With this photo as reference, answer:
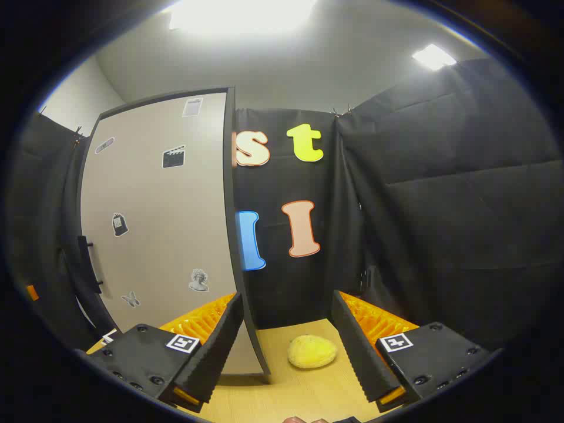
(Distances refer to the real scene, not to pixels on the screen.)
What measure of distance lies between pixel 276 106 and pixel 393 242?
4.333 feet

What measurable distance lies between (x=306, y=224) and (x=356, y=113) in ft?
2.573

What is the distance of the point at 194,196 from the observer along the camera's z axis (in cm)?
31.1

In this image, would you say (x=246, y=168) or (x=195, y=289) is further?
(x=246, y=168)

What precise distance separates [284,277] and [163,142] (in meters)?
1.014

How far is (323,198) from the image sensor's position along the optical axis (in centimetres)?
112.9

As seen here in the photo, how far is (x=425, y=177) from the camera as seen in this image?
1.673 ft

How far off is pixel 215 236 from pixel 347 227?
29.10 inches

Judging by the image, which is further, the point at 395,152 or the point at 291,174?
the point at 291,174

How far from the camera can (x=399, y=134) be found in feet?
1.976

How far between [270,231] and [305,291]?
478 mm

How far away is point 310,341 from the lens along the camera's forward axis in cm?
51.1

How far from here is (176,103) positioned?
1.027 feet

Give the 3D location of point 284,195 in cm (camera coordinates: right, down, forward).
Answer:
(1.2, -10.8, 110.7)

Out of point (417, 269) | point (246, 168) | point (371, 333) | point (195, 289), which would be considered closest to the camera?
point (371, 333)

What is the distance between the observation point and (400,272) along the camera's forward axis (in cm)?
58.0

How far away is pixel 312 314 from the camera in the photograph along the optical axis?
0.987 m

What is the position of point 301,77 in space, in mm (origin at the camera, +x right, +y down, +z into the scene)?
(128, -1089, 1025)

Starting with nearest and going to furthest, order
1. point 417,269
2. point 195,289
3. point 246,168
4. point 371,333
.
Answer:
point 371,333 → point 195,289 → point 417,269 → point 246,168

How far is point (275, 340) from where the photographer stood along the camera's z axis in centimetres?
61.3

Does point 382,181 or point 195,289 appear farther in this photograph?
point 382,181

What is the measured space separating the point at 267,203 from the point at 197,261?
2.655ft

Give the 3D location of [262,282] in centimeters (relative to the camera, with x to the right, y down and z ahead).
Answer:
(-12.0, 48.0, 104.3)
